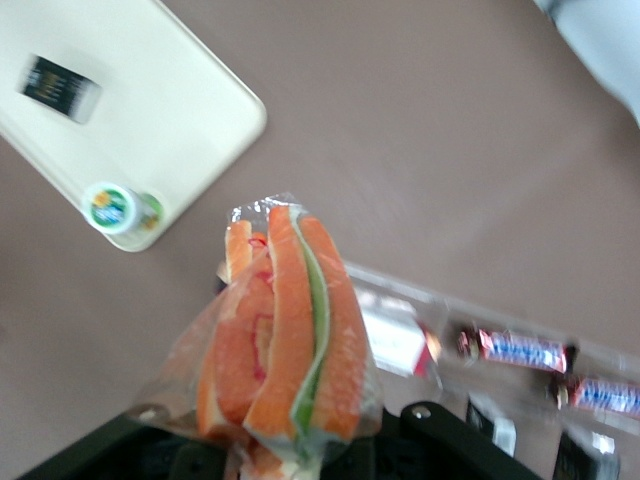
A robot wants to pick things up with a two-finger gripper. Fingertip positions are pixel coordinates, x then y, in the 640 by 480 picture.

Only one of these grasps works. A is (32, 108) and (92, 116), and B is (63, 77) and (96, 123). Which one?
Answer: A

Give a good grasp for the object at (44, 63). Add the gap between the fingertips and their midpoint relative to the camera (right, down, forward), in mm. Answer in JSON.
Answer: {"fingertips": [[58, 121], [81, 69]], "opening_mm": 74, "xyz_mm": [-333, -189, 498]}

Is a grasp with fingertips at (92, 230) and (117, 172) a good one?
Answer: Yes

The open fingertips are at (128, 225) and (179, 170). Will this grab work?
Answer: No

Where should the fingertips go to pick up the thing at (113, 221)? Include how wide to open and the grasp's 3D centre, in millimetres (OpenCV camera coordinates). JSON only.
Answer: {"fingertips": [[99, 238], [153, 187]], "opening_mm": 88, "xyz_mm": [-232, -33, 450]}

